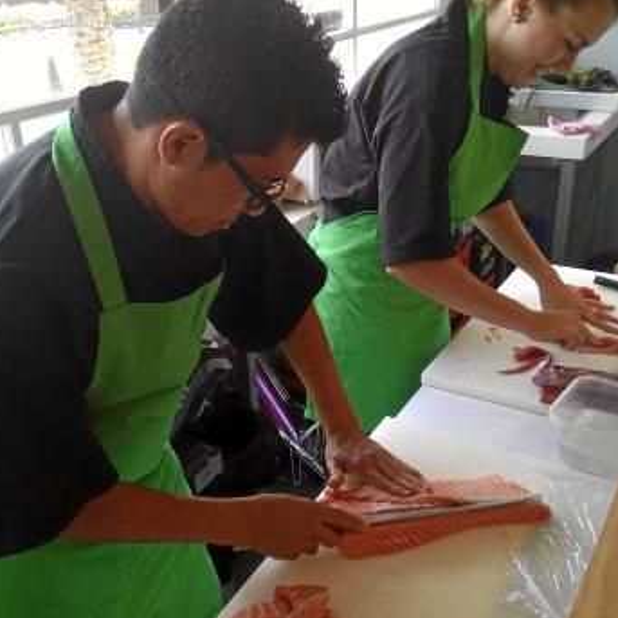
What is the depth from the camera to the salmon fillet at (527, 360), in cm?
162.8
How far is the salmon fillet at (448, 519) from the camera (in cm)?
115.1
